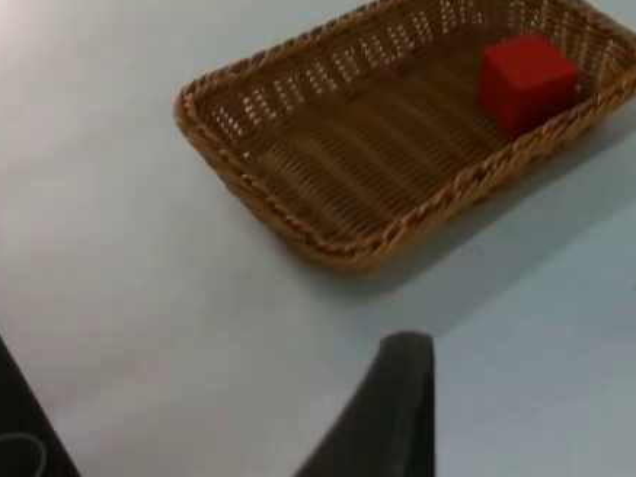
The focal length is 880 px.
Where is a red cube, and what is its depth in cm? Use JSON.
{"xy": [529, 80], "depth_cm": 58.3}
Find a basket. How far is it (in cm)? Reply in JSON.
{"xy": [348, 134], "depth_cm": 62.3}
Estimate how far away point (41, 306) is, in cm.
53.1
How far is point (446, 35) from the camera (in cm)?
69.4
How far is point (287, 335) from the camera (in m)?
0.516
